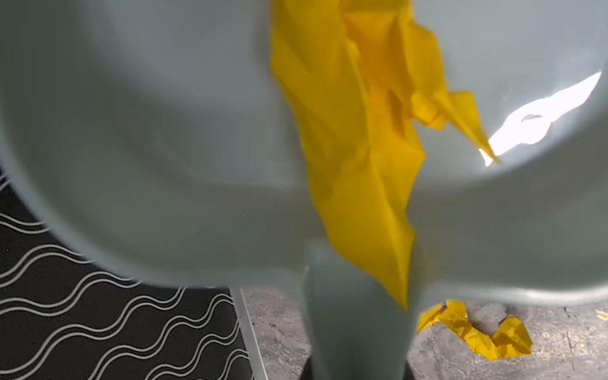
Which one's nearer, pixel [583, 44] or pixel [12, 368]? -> pixel [583, 44]
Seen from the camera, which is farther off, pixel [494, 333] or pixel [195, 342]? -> pixel [195, 342]
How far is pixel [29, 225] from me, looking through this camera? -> 431 mm
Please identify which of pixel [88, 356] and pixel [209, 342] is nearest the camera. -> pixel [88, 356]
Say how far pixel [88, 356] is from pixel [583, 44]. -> 503 mm
